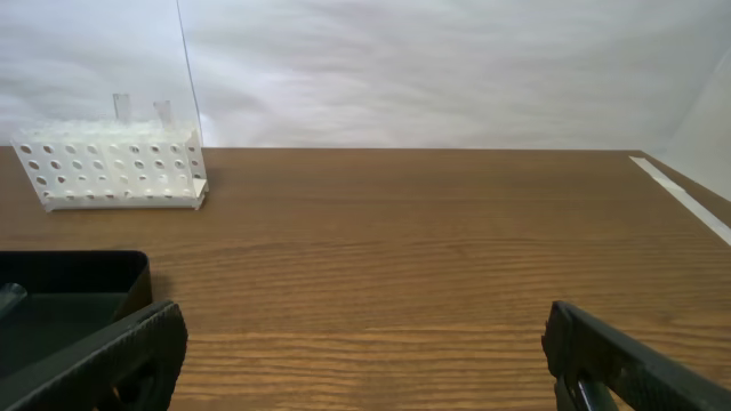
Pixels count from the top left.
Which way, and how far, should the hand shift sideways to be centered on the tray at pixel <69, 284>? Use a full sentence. Centering the tool tip on the tray at pixel <69, 284> calls for a sideways translation of 26.8 centimetres left.
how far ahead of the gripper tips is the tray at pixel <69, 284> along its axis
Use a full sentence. The axial distance from the jaws to the tray at pixel <69, 284> is 14.6 centimetres.
